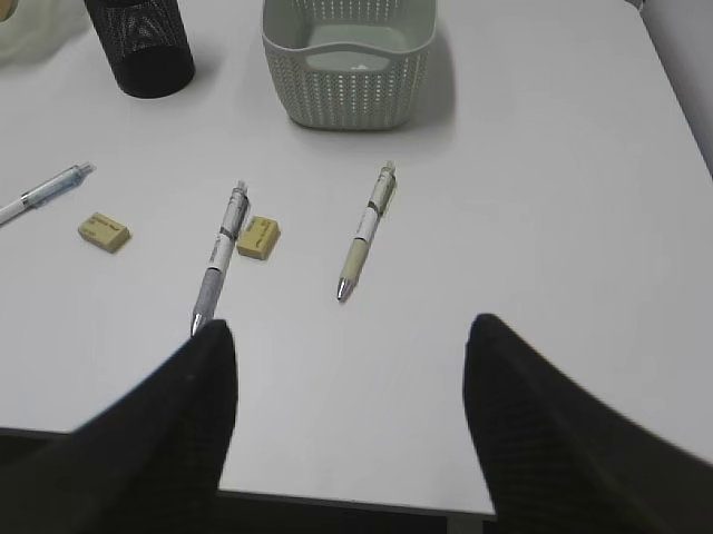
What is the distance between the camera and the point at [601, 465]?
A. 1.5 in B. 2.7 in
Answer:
B
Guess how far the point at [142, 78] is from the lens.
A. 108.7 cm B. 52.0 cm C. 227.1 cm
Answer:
B
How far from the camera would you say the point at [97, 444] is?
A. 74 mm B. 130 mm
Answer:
A
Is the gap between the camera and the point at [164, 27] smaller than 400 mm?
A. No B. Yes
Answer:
A
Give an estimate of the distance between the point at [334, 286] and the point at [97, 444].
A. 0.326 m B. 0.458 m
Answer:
A
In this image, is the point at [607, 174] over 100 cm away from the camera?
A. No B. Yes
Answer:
A
